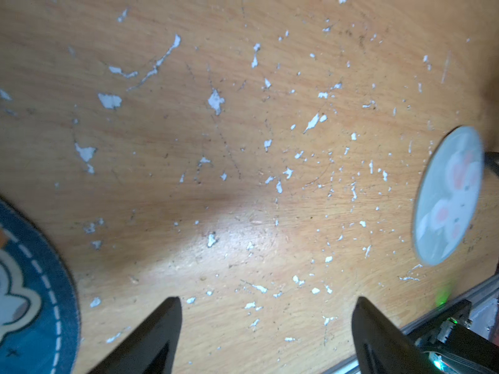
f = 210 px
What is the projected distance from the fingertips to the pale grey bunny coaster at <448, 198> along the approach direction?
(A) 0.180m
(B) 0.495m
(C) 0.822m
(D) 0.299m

(A) 0.180m

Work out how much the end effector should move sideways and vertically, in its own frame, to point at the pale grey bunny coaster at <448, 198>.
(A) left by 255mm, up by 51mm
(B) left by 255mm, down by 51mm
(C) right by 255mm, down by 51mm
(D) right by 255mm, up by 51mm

(C) right by 255mm, down by 51mm

